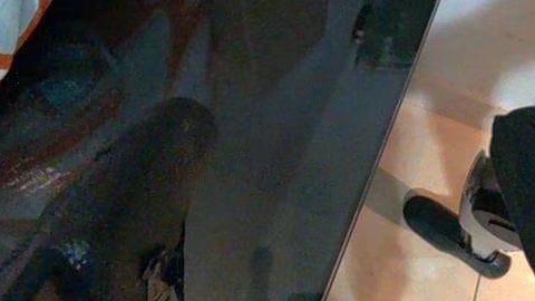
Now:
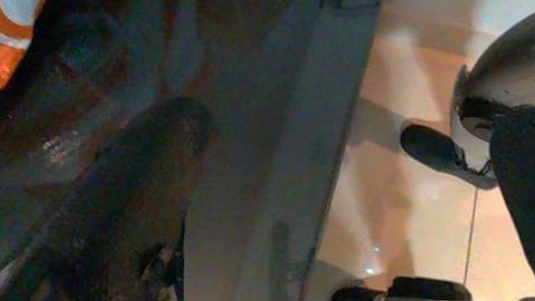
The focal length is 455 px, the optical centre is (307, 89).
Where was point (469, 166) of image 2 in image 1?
[474, 252]
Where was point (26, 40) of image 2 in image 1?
[1, 70]
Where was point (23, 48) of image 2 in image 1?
out of view
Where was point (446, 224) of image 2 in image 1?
out of view
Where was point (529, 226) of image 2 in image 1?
on the gripper
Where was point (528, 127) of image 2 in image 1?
on the gripper
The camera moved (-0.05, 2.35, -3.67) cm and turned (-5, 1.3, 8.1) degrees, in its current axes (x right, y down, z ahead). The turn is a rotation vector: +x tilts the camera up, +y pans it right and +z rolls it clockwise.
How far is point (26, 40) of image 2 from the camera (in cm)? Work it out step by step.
Same point in image 1: (1, 70)
Lens distortion: small
Without the rotation = (1, 70) rotated by (5, -1.3, -8.1) degrees = (-18, 75)
Shift in x = -18 − 26 = -44 px
Pixels from centre = -18 − 307 = -325 px
Depth = (focal length × move right − pixels from centre × move ahead) / shift = (455 × (-0.05) − (-325) × (-3.67)) / (-44) = (-22.75 − 1192.75) / (-44) = -1215.5 / (-44) = 27.6 cm
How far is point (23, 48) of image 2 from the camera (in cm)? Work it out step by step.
Same point in image 1: out of view, so can't triangulate
Depth ≈ 28.4 cm
